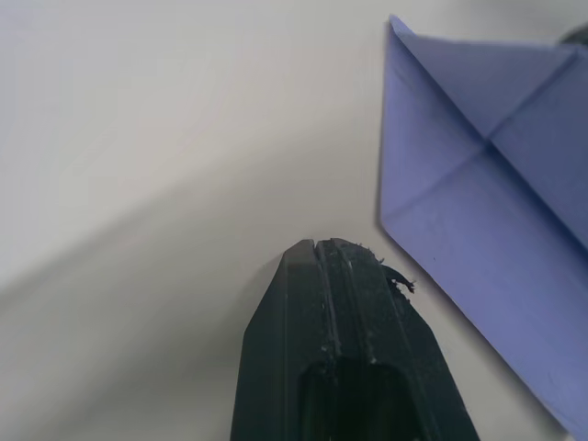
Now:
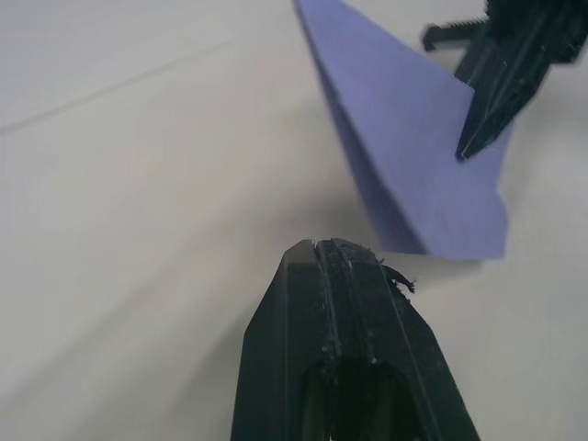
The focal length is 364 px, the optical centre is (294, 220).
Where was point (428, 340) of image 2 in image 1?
on the gripper
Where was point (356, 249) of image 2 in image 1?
on the gripper
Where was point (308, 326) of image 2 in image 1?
on the gripper
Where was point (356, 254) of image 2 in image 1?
on the gripper
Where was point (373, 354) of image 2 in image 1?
on the gripper
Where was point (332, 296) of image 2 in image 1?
on the gripper
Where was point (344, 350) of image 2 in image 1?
on the gripper
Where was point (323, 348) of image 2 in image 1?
on the gripper
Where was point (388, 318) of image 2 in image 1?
on the gripper
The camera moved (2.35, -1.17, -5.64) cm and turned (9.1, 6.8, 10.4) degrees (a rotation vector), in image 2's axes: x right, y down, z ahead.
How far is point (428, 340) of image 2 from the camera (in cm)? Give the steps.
In image 1: it moves with the camera, so can't triangulate
Estimated depth ≈ 6.2 cm
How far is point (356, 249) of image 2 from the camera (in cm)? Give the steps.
In image 1: it moves with the camera, so can't triangulate
Estimated depth ≈ 7.9 cm
